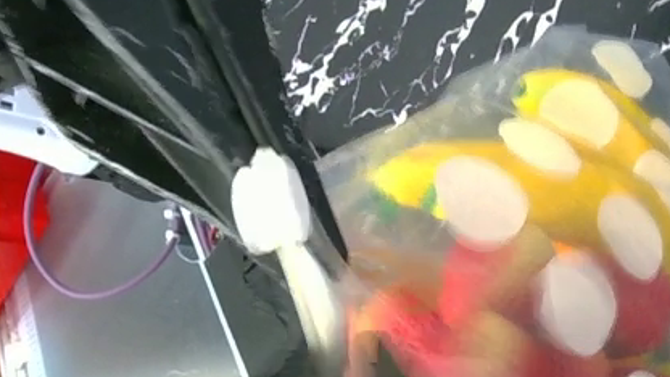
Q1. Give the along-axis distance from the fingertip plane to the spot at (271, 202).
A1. 0.6 cm.

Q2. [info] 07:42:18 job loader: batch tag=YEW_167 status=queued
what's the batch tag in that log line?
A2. the batch tag is YEW_167.

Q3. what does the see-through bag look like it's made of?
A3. clear plastic with white spots

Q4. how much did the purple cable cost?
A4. i can't tell its price from a photo.

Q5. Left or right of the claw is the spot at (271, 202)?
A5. Left.

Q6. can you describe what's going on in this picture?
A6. it's a slightly blurry close-up of a clear bag with white oval spots, holding yellow and red things that look like fruit. next to it are some dark bars with a white piece on them, over a black surface with white marbling. on the left there's a grey metallic-looking surface, a purple cable and something bright red.

